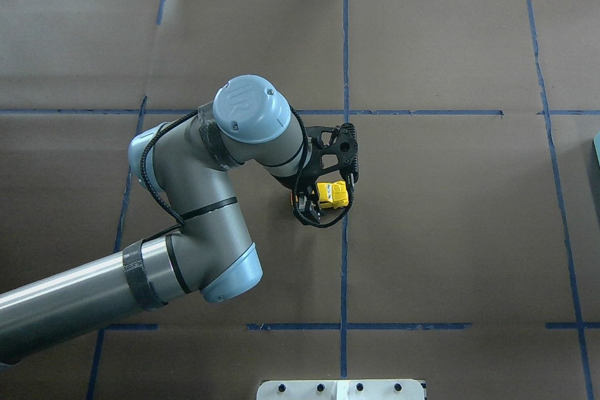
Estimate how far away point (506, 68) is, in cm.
94.0
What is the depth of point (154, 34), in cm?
96.1
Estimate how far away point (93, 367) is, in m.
0.731
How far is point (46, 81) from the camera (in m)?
0.919
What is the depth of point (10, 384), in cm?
71.6
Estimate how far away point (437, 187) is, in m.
0.845
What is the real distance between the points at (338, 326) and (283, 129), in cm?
39.1
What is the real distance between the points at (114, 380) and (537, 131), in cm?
86.3
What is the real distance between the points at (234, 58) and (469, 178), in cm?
53.3
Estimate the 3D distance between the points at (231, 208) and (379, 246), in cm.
33.5
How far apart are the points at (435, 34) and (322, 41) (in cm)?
24.2
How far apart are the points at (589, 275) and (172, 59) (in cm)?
89.9
